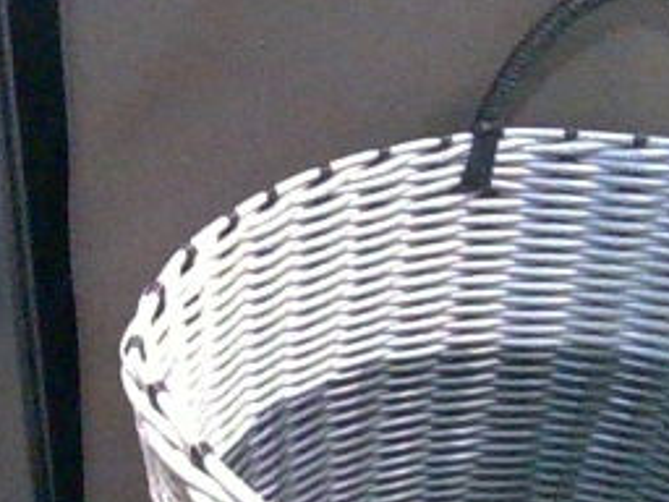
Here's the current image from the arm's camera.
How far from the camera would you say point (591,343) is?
0.49 metres
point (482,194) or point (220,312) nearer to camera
point (220,312)
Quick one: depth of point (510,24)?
0.44 metres
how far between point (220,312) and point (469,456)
0.19 metres
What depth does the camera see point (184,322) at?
0.34 metres
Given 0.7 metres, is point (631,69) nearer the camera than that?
yep
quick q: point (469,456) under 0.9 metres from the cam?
yep
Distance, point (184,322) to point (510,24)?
0.20 metres
